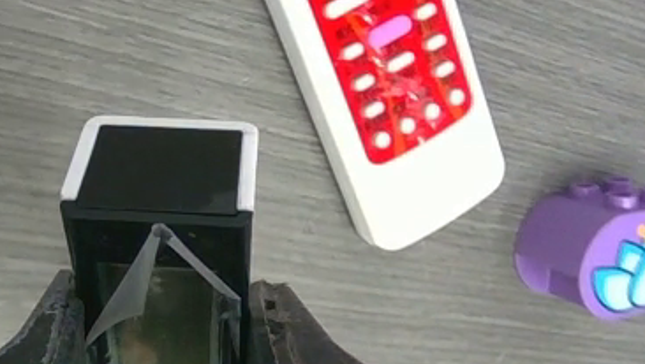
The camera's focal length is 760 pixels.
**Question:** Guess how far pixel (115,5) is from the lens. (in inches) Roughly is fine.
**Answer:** 8

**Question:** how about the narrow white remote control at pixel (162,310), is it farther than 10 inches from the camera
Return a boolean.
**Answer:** False

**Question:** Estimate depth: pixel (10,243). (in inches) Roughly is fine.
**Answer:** 8

